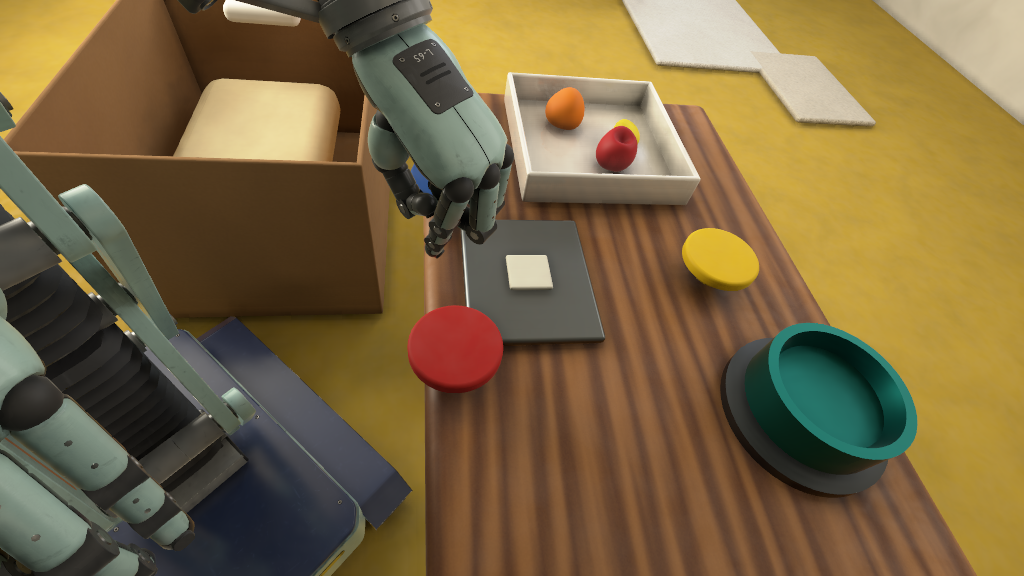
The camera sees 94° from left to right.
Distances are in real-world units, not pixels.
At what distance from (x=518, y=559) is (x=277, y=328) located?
3.832 ft

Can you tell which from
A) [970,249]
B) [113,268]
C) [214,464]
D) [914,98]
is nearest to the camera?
[113,268]

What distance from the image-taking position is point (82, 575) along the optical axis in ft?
0.517

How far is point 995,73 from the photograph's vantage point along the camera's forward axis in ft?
9.316

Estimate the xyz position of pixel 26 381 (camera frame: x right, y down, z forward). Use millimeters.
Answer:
(-151, 29, 151)

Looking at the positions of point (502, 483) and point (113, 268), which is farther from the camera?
point (113, 268)

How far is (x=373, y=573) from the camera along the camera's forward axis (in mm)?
1037

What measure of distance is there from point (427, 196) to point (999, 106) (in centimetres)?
394.3

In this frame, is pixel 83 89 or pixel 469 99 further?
pixel 83 89

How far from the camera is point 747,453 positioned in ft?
1.566

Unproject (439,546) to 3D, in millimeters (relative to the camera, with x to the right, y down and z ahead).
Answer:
(-59, 211, 395)

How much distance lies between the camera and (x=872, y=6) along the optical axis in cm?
353.4

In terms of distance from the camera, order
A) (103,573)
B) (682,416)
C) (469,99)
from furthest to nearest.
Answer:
(682,416), (469,99), (103,573)

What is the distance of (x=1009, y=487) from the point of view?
1.358 m

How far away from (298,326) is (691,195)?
1122 millimetres

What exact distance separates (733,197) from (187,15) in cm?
168.5

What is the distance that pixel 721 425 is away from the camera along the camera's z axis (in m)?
0.492

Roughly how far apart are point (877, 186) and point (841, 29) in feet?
5.622

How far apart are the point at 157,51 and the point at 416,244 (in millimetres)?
921

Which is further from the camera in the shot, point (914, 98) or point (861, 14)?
point (861, 14)

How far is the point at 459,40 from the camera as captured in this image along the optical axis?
2445 mm

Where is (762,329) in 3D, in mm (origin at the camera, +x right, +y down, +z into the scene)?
(297, 49, 574)

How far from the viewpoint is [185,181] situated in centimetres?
97.3
